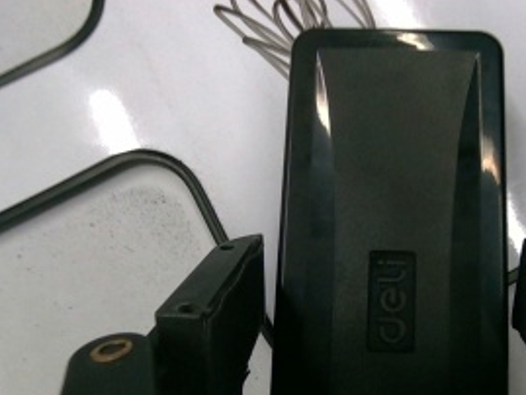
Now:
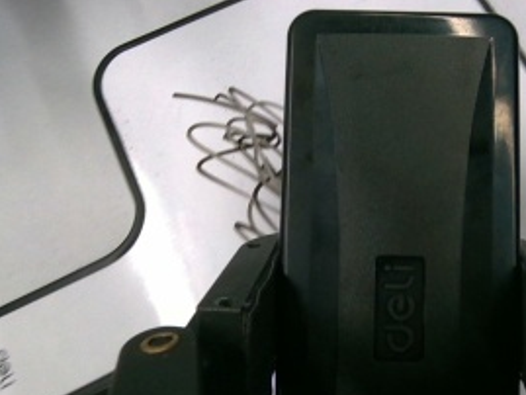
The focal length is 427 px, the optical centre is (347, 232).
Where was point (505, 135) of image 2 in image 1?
moved
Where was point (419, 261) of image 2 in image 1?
moved
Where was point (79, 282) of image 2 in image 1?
[29, 77]
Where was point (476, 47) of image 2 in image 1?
moved
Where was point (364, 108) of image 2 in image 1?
moved
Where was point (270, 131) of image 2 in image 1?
out of view
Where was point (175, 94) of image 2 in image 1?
out of view
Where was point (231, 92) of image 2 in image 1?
out of view
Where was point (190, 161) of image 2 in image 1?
out of view
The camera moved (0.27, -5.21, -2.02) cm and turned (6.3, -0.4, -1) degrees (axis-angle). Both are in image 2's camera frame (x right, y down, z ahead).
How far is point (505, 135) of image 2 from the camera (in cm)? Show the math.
In image 1: it moved, so can't triangulate
Estimated depth ≈ 7.8 cm
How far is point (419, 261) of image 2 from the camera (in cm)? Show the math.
In image 1: it moved, so can't triangulate
Estimated depth ≈ 7.6 cm
